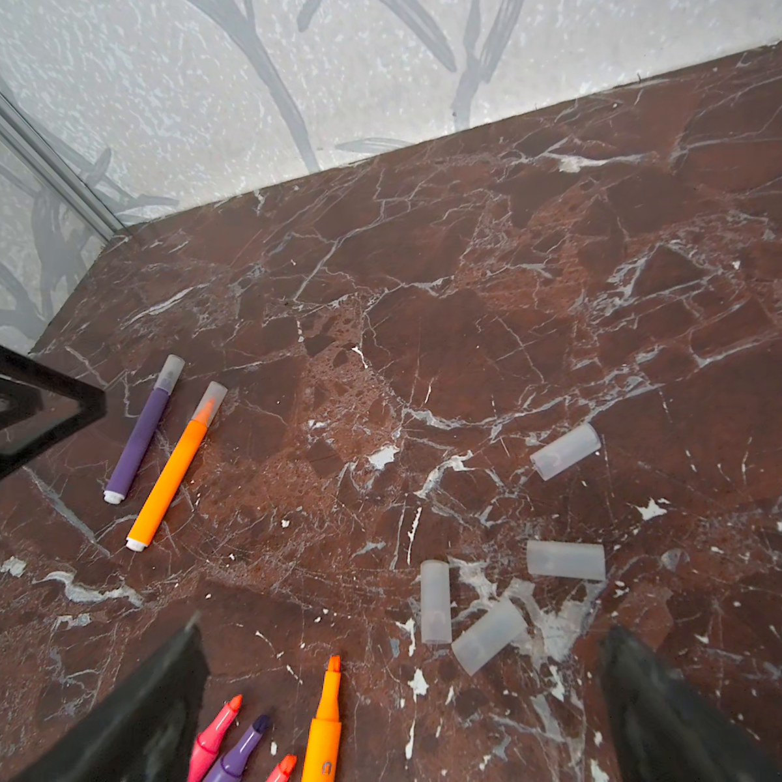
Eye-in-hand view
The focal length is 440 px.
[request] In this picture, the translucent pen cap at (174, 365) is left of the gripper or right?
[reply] left
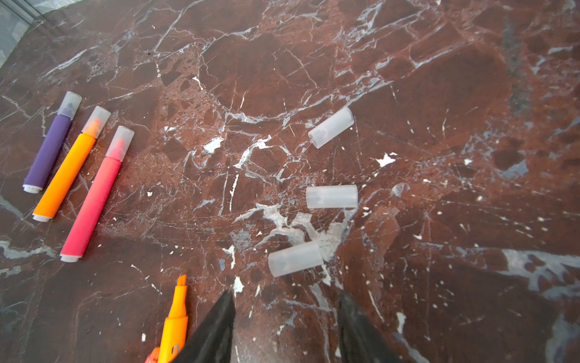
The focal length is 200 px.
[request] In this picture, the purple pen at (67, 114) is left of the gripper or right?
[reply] left
